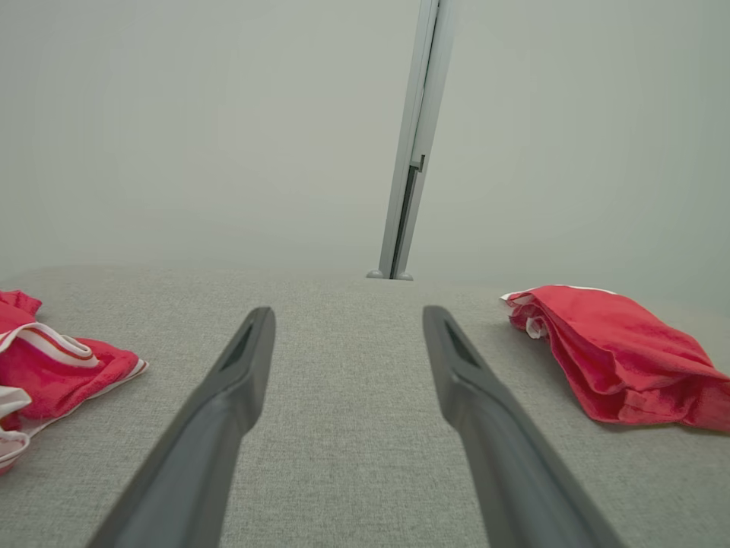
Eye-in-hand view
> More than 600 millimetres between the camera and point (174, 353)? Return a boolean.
False
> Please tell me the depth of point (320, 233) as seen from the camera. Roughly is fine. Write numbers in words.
Eight hundred thirty-one millimetres.
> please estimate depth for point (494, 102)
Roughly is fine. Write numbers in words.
Seven hundred fifty-five millimetres.
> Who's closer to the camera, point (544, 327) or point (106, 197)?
Point (544, 327).
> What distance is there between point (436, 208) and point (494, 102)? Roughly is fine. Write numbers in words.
Two hundred thirty-five millimetres.
